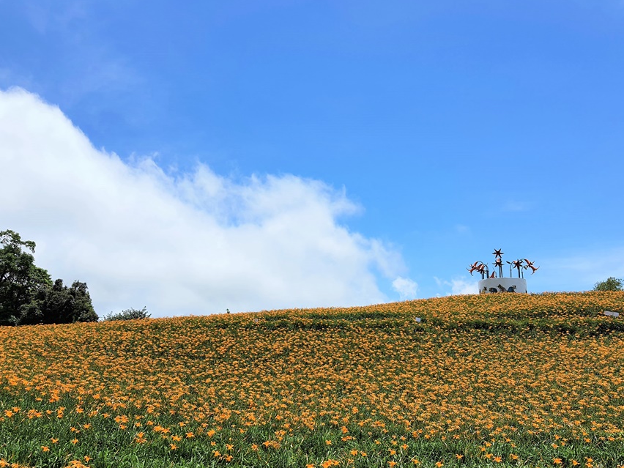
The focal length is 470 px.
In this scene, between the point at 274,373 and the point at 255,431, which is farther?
the point at 274,373

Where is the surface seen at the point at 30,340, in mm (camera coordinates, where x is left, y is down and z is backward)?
(10661, 4034, -17719)

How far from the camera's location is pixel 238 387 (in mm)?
13345

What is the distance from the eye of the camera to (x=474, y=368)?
16.8 metres

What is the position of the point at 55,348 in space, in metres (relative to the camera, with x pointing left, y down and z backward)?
(9.42, 4.21, -17.18)

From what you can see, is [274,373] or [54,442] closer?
[54,442]

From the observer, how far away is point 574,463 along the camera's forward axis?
7.57 metres

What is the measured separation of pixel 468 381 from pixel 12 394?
12.5 meters

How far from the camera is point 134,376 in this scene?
545 inches

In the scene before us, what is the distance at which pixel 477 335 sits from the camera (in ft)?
70.6

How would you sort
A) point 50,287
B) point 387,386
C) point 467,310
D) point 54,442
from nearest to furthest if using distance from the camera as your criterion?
1. point 54,442
2. point 387,386
3. point 467,310
4. point 50,287

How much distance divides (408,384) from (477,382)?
7.53 feet

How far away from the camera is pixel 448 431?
32.5 feet

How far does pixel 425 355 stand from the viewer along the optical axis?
1844 cm

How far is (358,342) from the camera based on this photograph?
1965 centimetres

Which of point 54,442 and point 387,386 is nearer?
point 54,442

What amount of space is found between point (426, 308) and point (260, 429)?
1861 cm

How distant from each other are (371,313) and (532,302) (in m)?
9.93

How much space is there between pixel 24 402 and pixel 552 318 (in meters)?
22.6

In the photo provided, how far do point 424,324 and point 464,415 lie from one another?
11.5 meters

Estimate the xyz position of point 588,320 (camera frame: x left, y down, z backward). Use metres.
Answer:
(-13.34, 4.19, -22.85)

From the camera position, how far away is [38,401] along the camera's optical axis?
9.33m

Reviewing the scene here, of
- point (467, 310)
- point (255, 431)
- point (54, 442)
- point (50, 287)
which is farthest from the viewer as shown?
point (50, 287)
